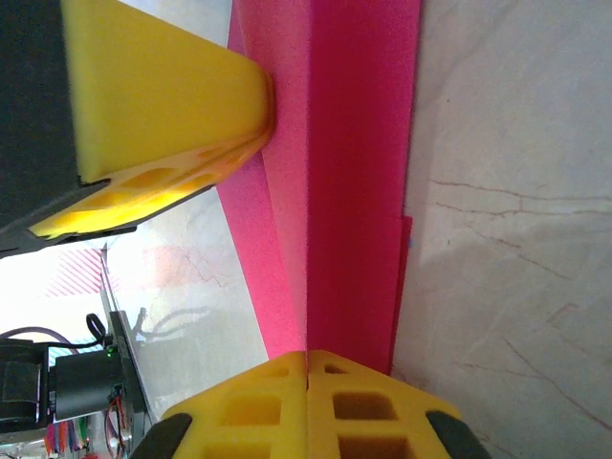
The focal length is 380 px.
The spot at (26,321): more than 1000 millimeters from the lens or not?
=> Nope
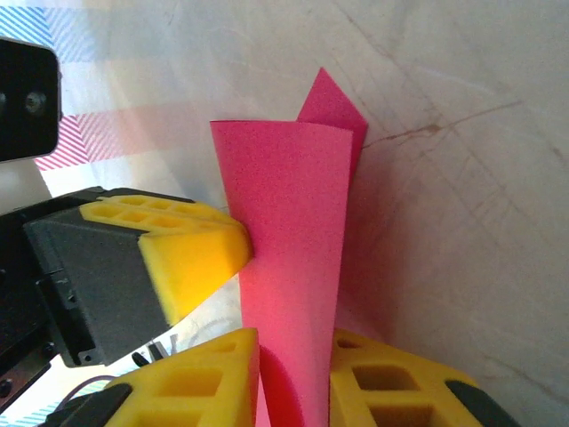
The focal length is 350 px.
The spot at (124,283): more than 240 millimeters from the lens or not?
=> Nope
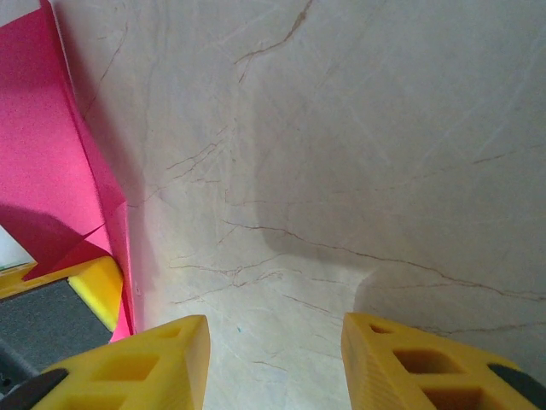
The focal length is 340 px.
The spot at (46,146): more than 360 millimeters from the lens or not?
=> Nope
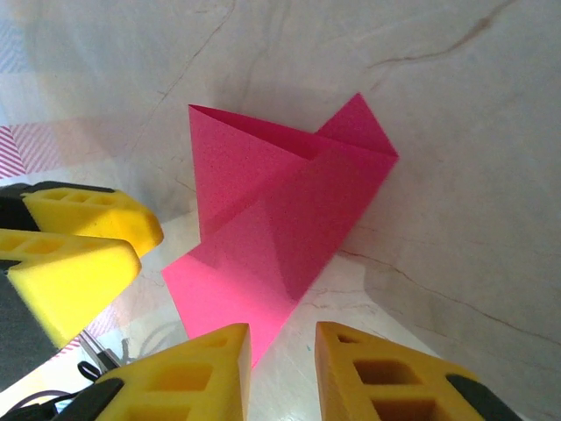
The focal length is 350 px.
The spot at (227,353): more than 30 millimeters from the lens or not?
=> Yep
